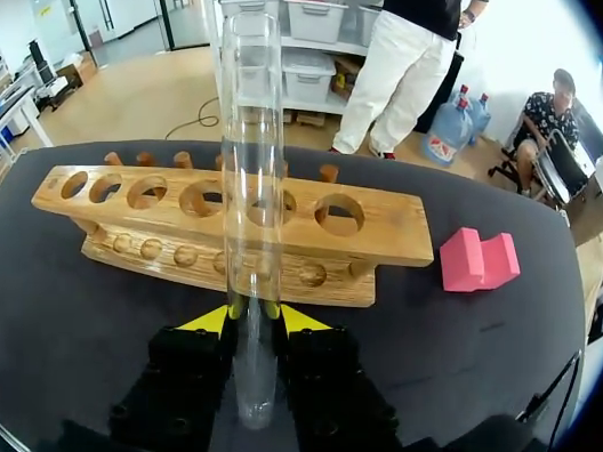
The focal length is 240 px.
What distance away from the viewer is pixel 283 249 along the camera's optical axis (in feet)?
0.29

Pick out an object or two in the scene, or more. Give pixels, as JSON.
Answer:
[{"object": "small pink block", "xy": [476, 260]}, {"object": "clear glass test tube", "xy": [251, 160]}]

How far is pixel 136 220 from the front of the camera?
89 millimetres

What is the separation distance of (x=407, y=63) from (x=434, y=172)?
2.757 feet

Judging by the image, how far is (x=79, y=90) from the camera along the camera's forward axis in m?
1.76

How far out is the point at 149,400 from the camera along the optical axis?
0.04m

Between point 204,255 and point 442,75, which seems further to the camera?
point 442,75

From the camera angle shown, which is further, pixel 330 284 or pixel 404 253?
pixel 330 284

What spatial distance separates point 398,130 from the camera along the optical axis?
1.11 meters

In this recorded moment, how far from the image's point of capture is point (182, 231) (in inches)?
3.61

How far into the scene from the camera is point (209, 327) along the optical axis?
0.08 metres

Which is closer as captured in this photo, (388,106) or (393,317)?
(393,317)

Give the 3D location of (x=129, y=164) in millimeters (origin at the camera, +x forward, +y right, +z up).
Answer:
(206, -183, 67)

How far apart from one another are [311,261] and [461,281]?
0.13m

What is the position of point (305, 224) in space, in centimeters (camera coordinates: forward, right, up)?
(9.5, 0.2, 0.1)

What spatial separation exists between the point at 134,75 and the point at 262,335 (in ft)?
10.04

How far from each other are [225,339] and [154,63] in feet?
10.54

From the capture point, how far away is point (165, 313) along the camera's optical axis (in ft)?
0.47
